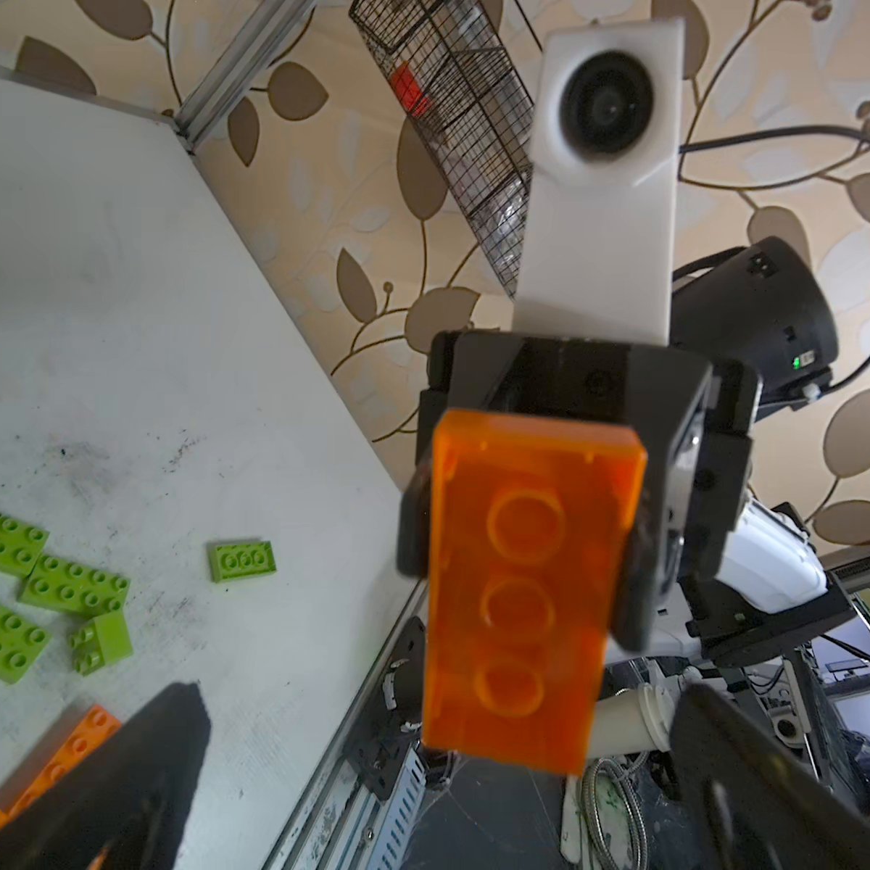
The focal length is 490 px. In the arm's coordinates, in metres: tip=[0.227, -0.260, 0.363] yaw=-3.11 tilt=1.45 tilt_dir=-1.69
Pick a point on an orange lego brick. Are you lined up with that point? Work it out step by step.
Orange lego brick: at (523, 644)
Spot straight below the gripper: (440, 708)
Error right in the image: about -0.007 m, after correcting for the viewing angle (in raw pixels, the point is right of the landing spot)
Error up in the image: about 0.001 m
Image right, in the arm's axes = (cos(yaw), sin(yaw)) = (cos(-3.11), sin(-3.11)) = (-1.000, -0.032)
Image up, in the arm's axes = (-sin(yaw), cos(yaw)) = (0.032, -1.000)
Move = error right * image right + error up * image up = -0.007 * (-1.000, -0.032) + 0.001 * (0.032, -1.000) = (0.007, -0.001) m
Goal = tip + move = (0.227, -0.260) + (0.007, -0.001) = (0.234, -0.261) m
Distance to move = sqrt(0.007^2 + (-0.001)^2) = 0.007 m
Lined up (within 0.02 m)? 0.007 < 0.02, so yes
